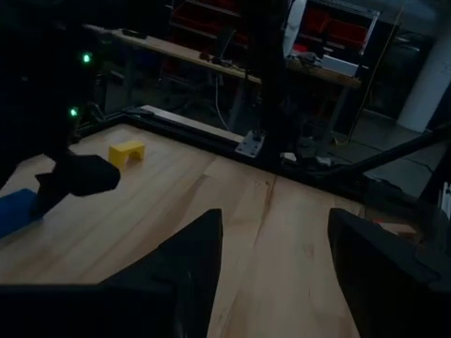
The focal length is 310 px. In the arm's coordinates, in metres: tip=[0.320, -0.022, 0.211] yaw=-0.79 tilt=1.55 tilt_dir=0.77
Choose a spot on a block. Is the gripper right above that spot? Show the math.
Block: at (1, 216)
Where the gripper would land: below the picture
Error right in the picture ≈ -0.237 m
Error up in the picture ≈ 0.195 m
Picture right, in the arm's axes = (cos(yaw), sin(yaw)) = (cos(-0.79), sin(-0.79)) = (0.704, -0.710)
Picture up, in the arm's axes = (-sin(yaw), cos(yaw)) = (0.710, 0.704)
Move = error right * picture right + error up * picture up = -0.237 * (0.704, -0.710) + 0.195 * (0.710, 0.704) = (-0.028, 0.306) m
Target = tip + move = (0.320, -0.022) + (-0.028, 0.306) = (0.292, 0.284) m
Length of the move = sqrt((-0.028)^2 + 0.306^2) = 0.307 m
Lined up (within 0.02 m)? 0.307 >= 0.02, so no
